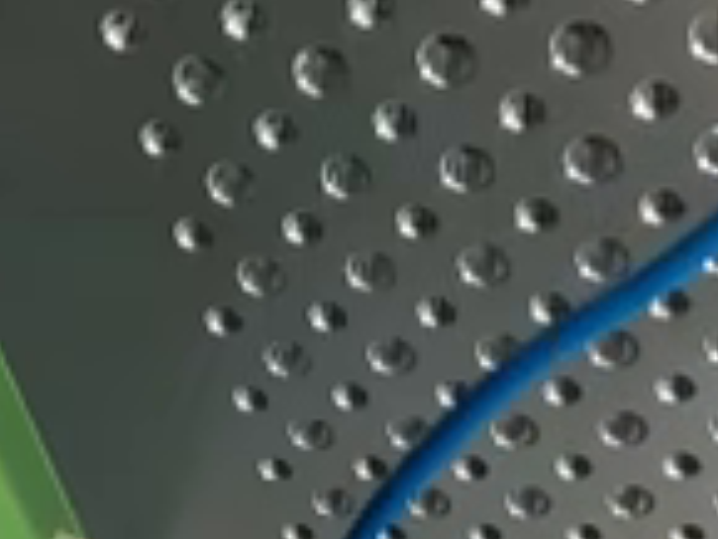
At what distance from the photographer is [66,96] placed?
0.250m

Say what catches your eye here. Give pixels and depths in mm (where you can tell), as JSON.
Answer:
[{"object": "perforated table", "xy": [101, 160], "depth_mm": 257}, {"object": "blue cable", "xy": [675, 269]}]

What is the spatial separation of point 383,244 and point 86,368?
0.071m

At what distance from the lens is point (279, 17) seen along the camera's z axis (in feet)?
0.764

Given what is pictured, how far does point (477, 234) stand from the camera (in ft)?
0.831

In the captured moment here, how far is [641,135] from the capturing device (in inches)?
9.27

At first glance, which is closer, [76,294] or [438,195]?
[438,195]

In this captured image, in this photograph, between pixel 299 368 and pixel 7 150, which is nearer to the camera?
pixel 7 150

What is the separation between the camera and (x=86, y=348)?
288 millimetres

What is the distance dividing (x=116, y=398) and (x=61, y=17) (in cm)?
8.6

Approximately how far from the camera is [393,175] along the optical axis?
249mm

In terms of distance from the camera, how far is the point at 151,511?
1.041 feet

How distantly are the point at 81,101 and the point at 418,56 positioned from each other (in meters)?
0.058

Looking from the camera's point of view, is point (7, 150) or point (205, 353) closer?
point (7, 150)

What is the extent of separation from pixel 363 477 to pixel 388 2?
0.351 ft

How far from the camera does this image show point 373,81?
0.779ft

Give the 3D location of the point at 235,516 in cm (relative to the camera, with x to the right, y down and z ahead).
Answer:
(-2.6, 5.3, 31.4)

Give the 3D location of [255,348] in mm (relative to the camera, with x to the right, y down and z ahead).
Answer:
(-20, 15, 280)
